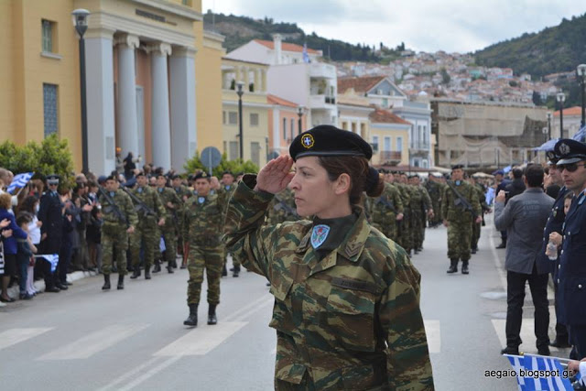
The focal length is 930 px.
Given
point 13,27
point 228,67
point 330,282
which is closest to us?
point 330,282

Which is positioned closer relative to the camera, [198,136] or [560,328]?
[560,328]

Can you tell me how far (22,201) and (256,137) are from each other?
53.6m

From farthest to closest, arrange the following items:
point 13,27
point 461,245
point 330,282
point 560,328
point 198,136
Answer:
point 198,136, point 13,27, point 461,245, point 560,328, point 330,282

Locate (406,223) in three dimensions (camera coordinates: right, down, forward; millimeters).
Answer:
(3006, 748, 24641)

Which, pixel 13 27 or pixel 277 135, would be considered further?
pixel 277 135

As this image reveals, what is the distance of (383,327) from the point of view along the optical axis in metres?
3.86

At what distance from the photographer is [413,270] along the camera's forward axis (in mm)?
3939

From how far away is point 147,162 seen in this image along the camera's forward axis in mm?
48406

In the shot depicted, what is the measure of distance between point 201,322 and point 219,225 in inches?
55.0

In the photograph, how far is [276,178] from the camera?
4.28 metres

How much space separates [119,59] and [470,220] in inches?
1102

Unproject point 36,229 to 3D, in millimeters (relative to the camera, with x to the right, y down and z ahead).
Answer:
(-4616, 609, 16797)

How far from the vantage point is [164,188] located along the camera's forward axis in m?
22.4

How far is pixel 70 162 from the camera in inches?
818

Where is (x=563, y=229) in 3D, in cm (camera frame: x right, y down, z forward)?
(214, 27, 740)

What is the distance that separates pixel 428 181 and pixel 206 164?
1417cm

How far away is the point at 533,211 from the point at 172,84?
41.1 m

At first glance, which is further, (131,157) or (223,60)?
(223,60)

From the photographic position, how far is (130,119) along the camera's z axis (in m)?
43.7

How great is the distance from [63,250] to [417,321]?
15090 mm

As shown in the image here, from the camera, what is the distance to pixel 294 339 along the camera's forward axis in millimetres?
3977

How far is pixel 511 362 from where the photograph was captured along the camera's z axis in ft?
15.4
